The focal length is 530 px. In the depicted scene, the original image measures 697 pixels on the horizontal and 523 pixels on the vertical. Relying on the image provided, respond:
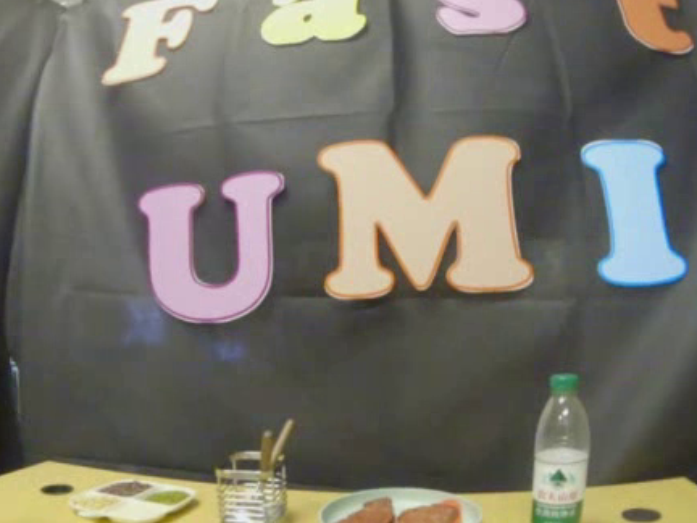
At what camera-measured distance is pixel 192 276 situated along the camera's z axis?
3.338 ft

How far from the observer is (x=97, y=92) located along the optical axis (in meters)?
1.159

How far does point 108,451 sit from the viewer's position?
95.9 cm

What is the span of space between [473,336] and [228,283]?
1.557 ft

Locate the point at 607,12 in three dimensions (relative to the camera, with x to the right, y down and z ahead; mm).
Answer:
(609, -719, 1032)

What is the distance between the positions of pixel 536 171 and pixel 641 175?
0.723 feet

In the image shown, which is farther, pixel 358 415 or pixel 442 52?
pixel 442 52

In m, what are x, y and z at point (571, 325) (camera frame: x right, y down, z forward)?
(0.403, 0.120, 0.889)

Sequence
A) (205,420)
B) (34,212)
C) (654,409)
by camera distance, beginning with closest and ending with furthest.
(654,409) → (205,420) → (34,212)

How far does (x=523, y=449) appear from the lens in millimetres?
844

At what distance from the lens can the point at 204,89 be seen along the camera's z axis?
111.7 centimetres

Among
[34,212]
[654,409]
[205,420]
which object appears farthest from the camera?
[34,212]

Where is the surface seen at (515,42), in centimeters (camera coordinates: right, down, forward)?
(36.1, -56.8, 104.3)

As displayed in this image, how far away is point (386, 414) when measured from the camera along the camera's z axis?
2.967 ft

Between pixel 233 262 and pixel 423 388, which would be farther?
pixel 233 262

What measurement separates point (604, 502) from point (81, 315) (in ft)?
3.469

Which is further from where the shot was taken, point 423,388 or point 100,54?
point 100,54

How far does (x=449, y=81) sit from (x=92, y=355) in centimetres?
99.0

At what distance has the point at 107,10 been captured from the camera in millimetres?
1242

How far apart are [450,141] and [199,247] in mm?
548

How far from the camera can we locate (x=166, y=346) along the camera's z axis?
3.265 feet

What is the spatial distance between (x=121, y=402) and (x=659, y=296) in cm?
108.6

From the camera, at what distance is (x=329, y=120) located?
1.052 meters
